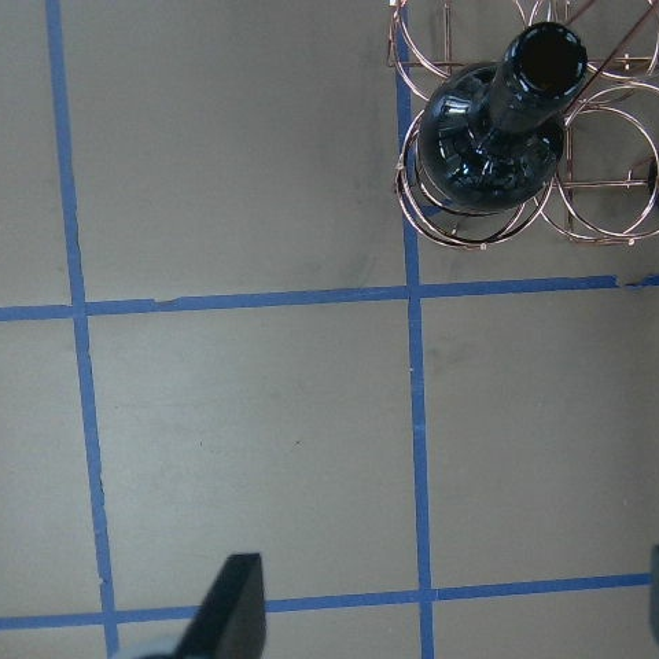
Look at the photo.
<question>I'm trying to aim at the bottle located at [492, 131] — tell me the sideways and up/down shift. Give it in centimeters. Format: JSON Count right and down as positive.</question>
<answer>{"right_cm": 2.5, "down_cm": -13.3}</answer>
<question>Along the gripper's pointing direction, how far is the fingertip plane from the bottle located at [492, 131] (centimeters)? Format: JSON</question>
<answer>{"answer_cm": 12.5}</answer>
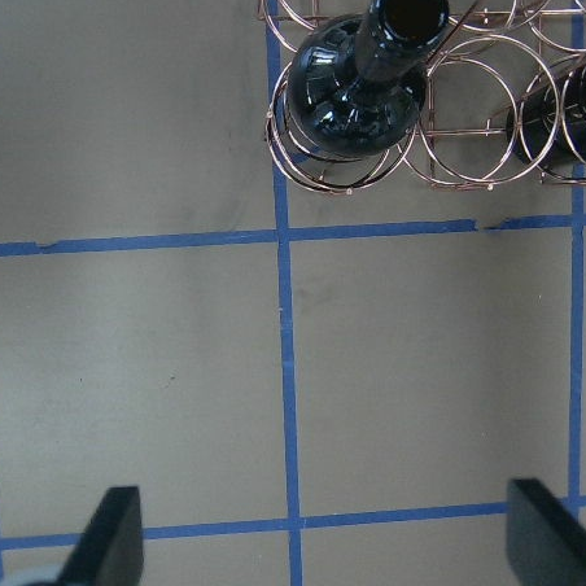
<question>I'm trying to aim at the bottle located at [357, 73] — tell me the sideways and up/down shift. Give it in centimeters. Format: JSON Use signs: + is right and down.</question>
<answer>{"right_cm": 2.4, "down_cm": -13.8}</answer>
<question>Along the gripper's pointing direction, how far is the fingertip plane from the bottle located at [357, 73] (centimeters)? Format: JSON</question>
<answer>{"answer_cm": 11.9}</answer>
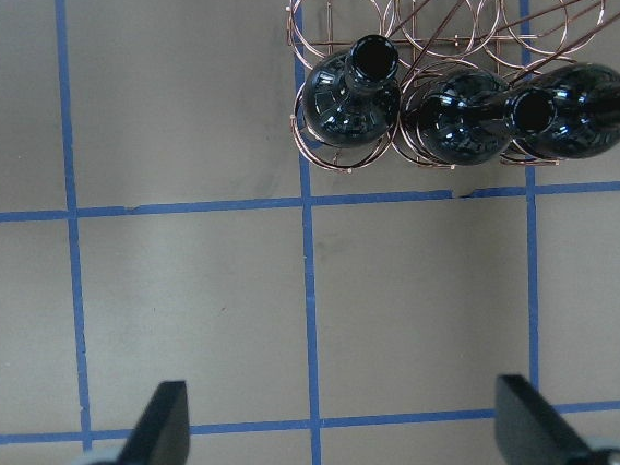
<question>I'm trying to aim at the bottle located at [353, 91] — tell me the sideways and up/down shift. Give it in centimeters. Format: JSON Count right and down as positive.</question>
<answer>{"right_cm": 1.9, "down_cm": -11.2}</answer>
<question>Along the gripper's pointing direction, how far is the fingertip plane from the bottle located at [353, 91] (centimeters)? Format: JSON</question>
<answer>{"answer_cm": 15.6}</answer>
